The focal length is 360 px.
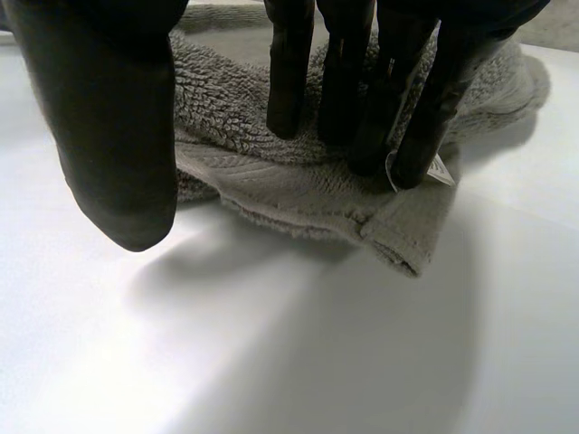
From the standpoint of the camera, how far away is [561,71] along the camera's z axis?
1.407ft
